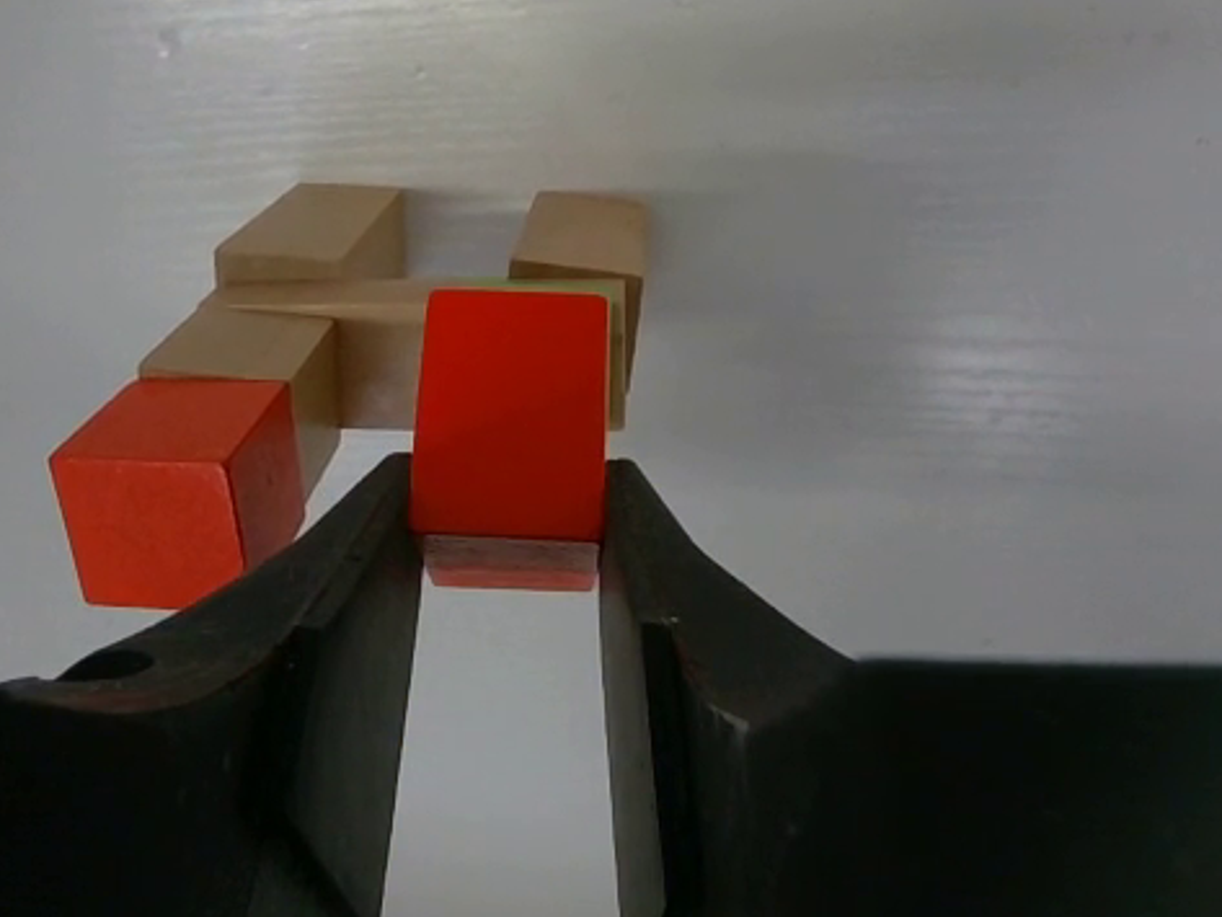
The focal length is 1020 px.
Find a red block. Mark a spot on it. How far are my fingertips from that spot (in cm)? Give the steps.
Where the fingertips would meet: pixel (509, 482), depth: about 14.9 cm
Red block: pixel (179, 481), depth: about 13.2 cm
Ahead = object depth - fingertip depth = 13.2 - 14.9 = -1.7 cm
Right of the fingertips: about -4.3 cm
Down from the fingertips: about -0.2 cm
Distance = sqrt(ahead^2 + right^2 + down^2) = sqrt((-1.7)^2 + (-4.3)^2 + (-0.2)^2) = 4.6 cm
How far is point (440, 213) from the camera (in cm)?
23.0
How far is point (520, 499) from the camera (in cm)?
12.8
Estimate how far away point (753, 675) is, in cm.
7.3
